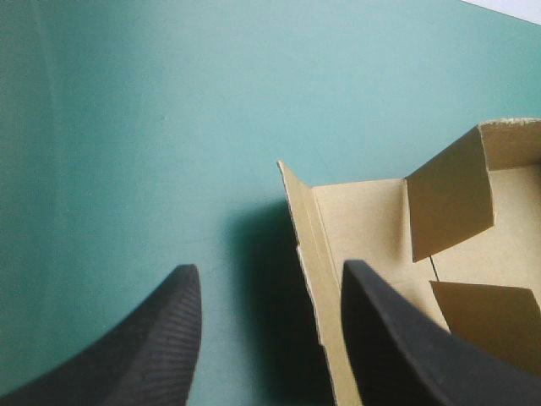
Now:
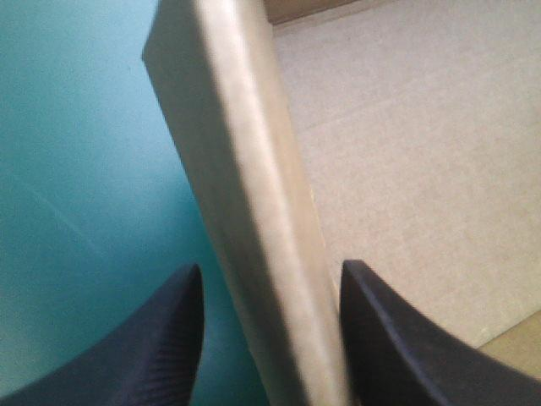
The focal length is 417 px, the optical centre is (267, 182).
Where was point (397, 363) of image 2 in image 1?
on the gripper
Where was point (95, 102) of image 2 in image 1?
[362, 108]
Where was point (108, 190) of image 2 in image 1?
[362, 168]
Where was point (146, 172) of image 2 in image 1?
[388, 165]
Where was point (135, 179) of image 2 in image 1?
[380, 167]
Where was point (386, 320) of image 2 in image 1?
on the gripper
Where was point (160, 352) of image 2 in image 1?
on the gripper
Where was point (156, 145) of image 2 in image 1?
[396, 150]
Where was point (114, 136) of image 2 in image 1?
[370, 134]
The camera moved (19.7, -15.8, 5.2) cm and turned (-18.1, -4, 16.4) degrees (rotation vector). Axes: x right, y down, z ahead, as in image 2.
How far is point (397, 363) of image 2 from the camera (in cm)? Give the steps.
Same point in image 1: it moves with the camera, so can't triangulate
Depth ≈ 7.3 cm
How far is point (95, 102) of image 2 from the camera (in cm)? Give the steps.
Same point in image 1: (362, 108)
Lens distortion: small
With the camera's turn undone = (362, 108) rotated by (18.1, 4, -16.4) degrees = (358, -76)
Parallax in x = 358 − 95 = 263 px
Pixels from centre = 358 − 267 = 91 px
Depth = (focal length × move right − pixels from centre × move ahead) / parallax = (417 × 19.7 − 91 × 5.2) / 263 = (8214.9 − 473.2) / 263 = 7741.7 / 263 = 29.4 cm
